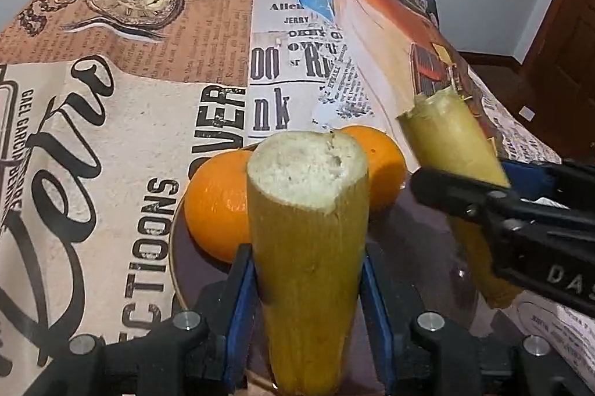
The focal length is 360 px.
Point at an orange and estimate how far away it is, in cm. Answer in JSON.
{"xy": [215, 198], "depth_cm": 17.6}
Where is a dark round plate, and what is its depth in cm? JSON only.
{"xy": [415, 240], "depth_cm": 24.1}
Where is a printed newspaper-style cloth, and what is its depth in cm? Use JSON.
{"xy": [18, 222], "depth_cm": 16.7}
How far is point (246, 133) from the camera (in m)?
0.296
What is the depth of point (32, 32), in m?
0.290
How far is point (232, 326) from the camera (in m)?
0.078
